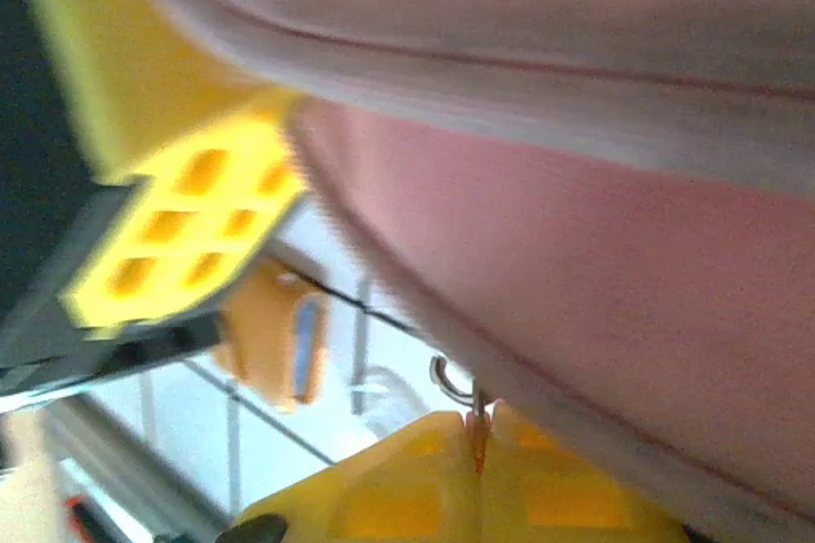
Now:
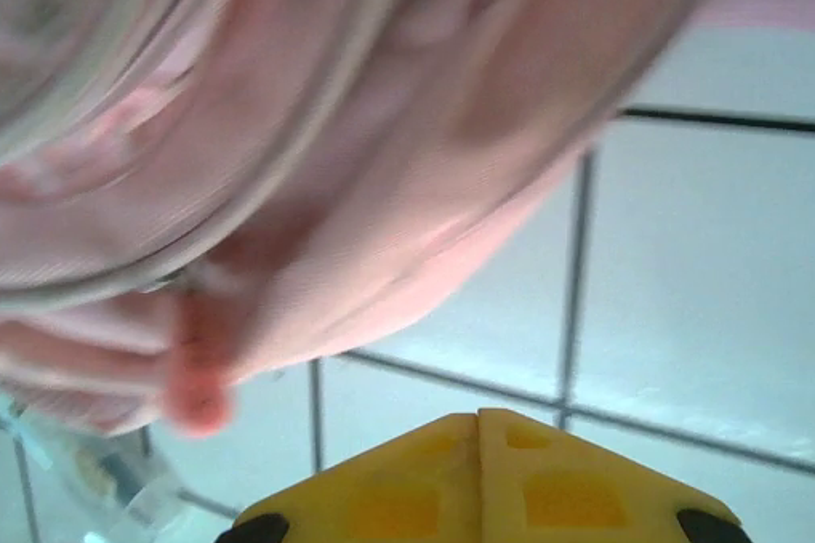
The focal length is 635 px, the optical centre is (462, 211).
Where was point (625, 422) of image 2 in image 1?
out of view
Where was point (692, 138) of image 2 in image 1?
out of view
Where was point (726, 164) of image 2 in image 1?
out of view
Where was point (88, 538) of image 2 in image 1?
out of view
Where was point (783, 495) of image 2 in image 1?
out of view
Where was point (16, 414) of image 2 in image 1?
hidden
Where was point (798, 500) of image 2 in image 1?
out of view
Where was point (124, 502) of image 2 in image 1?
out of view
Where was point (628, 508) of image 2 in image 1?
on the gripper
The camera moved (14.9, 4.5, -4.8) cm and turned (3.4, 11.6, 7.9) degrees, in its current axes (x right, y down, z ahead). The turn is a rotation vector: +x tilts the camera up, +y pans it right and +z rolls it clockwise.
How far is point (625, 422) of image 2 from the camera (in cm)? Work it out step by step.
Same point in image 1: out of view, so can't triangulate
Depth by eye: about 20.4 cm
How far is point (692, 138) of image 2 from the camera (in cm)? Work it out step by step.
Same point in image 1: out of view, so can't triangulate
Depth by eye: about 17.6 cm
